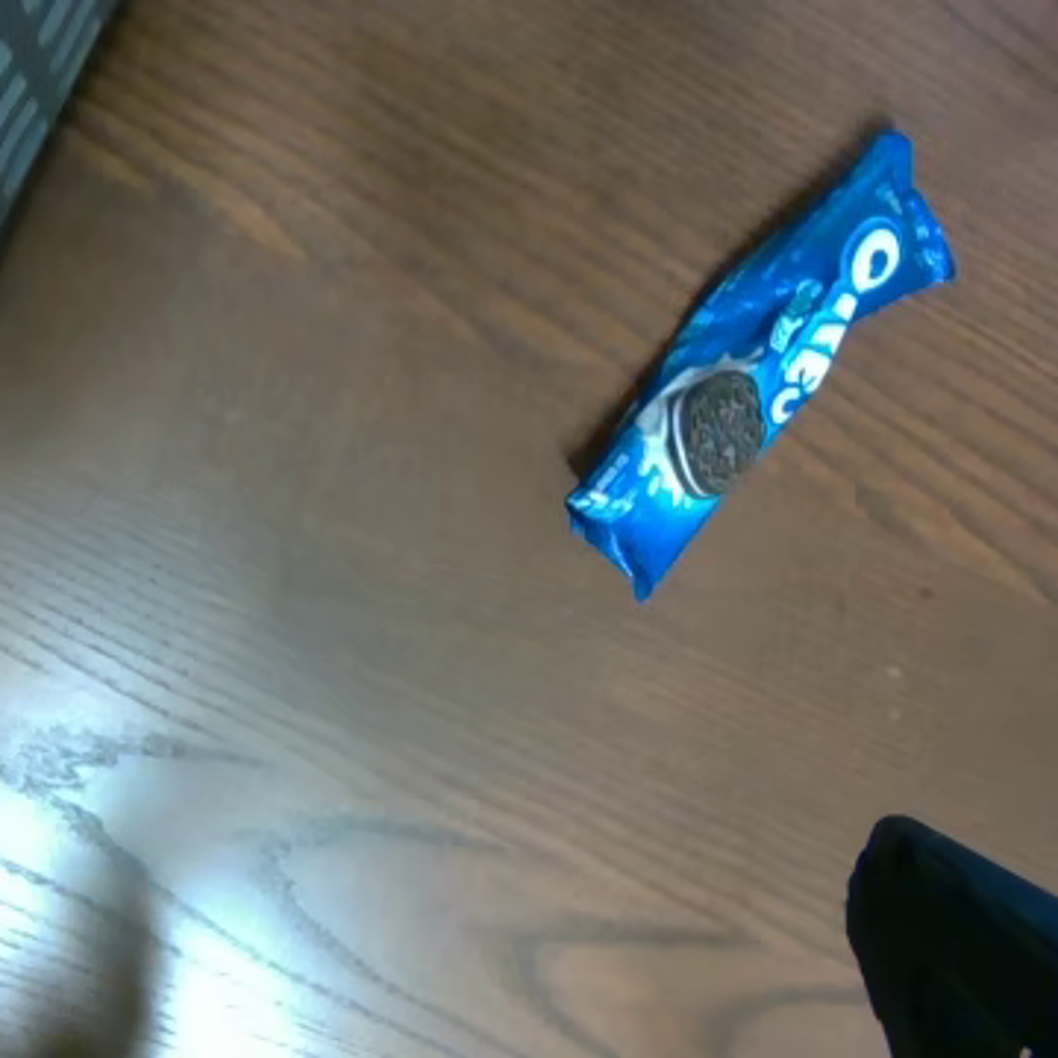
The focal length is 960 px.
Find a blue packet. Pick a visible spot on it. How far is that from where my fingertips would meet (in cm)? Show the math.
Where the fingertips would meet: pixel (382, 869), depth ≈ 9.5 cm
Blue packet: pixel (859, 254), depth ≈ 34.0 cm
Forward = object depth − fingertip depth = 34.0 − 9.5 = 24.5 cm
Right of the fingertips ≈ 16.8 cm
Down from the fingertips ≈ -13.3 cm
Total distance = √(forward² + right² + down²) = √(24.5² + 16.8² + (-13.3)²) = 32.5 cm
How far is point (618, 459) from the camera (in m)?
0.350
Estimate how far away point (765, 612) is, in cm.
39.4
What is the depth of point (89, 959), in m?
0.375
